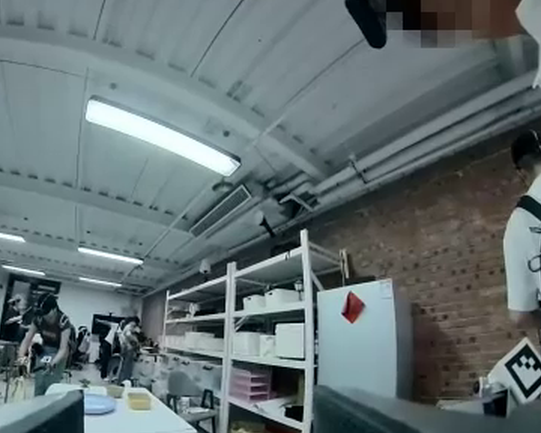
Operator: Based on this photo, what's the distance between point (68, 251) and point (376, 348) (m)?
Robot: 5.51 metres
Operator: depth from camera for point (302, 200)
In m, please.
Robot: 2.52 metres
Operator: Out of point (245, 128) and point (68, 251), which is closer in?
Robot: point (245, 128)
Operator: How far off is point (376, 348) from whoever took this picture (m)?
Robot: 1.21 metres
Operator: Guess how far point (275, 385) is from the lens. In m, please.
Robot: 2.12 metres
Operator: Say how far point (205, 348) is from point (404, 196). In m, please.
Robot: 2.70 metres
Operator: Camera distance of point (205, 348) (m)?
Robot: 2.36 metres
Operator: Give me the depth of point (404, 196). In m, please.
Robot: 2.13 metres
